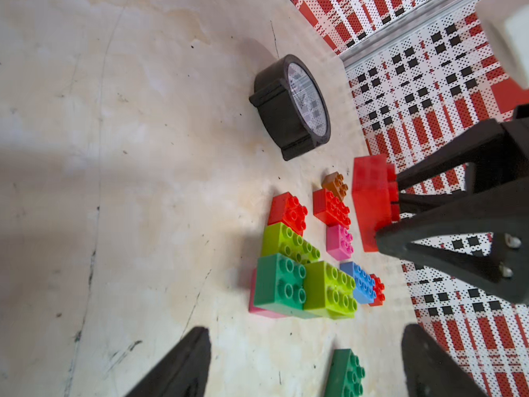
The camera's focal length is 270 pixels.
How much more must the gripper move forward for its fingers to be level with the black round clock?
22.1 centimeters
For alignment with the black round clock, how should the TCP move across and up or down in its own frame?
left 1.8 centimeters, then up 4.2 centimeters
Say whether the red block near [331, 211] is less than 60 centimeters from the pincer tips. Return a boolean.
true
